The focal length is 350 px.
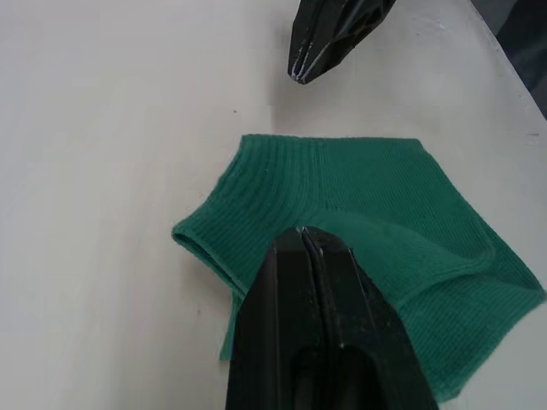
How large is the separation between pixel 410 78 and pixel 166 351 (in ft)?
0.677

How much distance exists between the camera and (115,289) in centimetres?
14.5

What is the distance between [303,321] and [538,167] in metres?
0.180

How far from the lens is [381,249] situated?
0.112 m

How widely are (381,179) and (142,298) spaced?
0.357 ft

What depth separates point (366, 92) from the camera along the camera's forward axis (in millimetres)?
212

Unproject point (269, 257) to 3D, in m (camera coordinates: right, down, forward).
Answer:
(-0.001, 0.011, 0.077)

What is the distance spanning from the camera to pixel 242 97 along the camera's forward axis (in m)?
0.210

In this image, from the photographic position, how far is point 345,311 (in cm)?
6.2

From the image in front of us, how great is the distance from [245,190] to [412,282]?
5.8 centimetres

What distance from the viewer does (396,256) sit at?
109 millimetres

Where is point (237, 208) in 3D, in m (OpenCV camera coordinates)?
(-0.012, 0.001, 0.112)

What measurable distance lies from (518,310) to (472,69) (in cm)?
17.7

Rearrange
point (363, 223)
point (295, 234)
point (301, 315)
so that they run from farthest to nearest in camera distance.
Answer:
point (363, 223), point (295, 234), point (301, 315)

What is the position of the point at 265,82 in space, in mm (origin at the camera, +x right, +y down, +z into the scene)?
(-5, -76, 216)

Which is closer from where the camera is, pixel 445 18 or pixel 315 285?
pixel 315 285

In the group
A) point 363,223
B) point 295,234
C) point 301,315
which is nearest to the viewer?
point 301,315

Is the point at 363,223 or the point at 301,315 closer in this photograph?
the point at 301,315

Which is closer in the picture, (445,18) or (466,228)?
(466,228)

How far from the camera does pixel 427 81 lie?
21.9cm

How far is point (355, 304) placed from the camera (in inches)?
2.50

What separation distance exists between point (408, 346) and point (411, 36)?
24.7 cm

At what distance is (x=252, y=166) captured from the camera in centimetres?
12.2
